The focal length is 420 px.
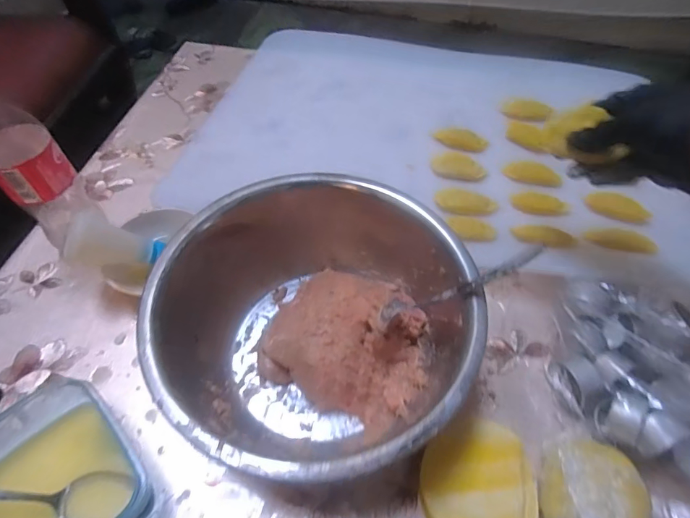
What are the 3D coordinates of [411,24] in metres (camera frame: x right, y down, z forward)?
(0.342, -1.201, 2.161)

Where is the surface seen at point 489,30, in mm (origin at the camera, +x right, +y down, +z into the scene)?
(745, -1179, 2181)

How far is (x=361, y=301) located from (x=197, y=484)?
0.670 feet

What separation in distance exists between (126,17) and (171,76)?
1644 mm

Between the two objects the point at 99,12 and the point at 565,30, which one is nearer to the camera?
the point at 99,12

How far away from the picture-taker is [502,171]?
21.41 inches

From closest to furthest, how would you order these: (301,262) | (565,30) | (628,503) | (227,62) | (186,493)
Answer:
(628,503) → (186,493) → (301,262) → (227,62) → (565,30)

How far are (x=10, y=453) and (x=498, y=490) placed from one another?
39.4 centimetres

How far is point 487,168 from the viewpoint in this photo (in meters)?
0.547

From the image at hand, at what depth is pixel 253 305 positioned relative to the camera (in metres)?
0.430

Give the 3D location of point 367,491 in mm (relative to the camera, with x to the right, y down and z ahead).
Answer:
(18, 187, 339)

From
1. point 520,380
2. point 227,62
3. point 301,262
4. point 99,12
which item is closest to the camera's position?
point 520,380

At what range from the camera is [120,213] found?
0.481m

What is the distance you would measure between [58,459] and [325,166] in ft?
1.389

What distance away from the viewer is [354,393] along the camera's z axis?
365 mm

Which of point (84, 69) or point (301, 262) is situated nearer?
point (301, 262)

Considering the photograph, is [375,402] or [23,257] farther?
[23,257]

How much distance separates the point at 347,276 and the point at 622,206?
33.9 cm

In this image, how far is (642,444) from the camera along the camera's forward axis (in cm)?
31.7

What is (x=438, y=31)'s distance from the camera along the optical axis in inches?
87.08

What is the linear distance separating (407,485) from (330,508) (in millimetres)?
64

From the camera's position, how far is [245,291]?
0.423 meters

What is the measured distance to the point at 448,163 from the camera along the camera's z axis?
0.552 m
